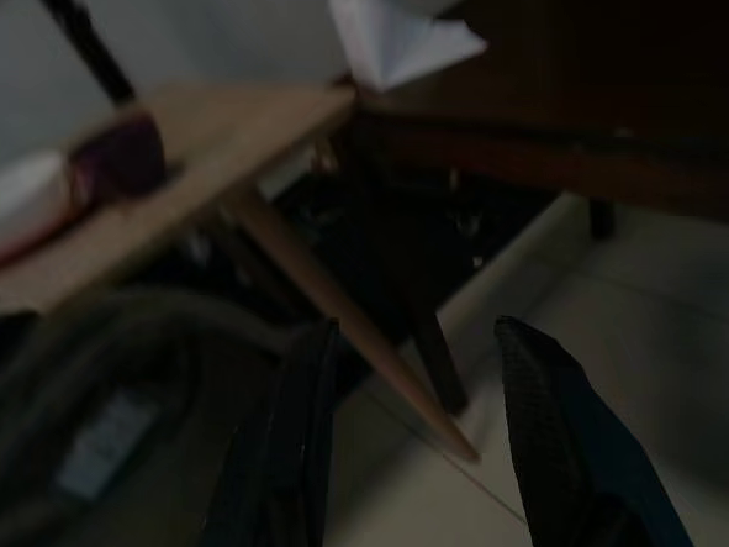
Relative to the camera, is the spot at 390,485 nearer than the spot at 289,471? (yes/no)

no

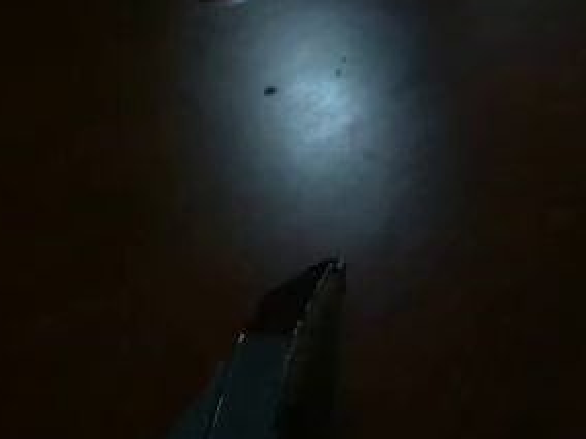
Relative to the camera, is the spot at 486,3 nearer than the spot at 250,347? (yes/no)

no

